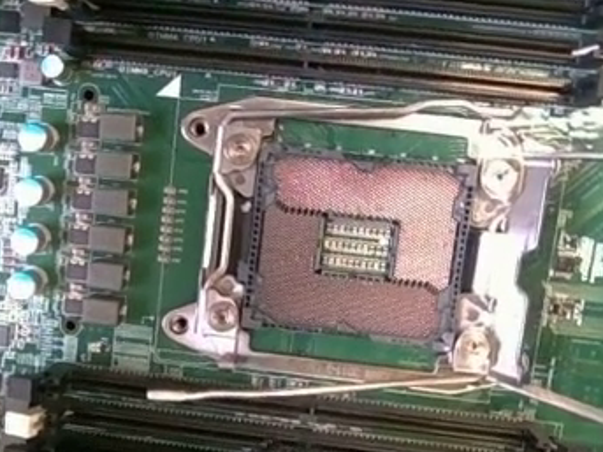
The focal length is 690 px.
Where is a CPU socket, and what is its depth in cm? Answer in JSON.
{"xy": [391, 250], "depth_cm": 19.1}
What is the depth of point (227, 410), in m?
0.20
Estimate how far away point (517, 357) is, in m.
0.18
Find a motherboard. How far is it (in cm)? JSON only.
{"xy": [419, 197], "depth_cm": 18.9}
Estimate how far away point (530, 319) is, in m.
0.18
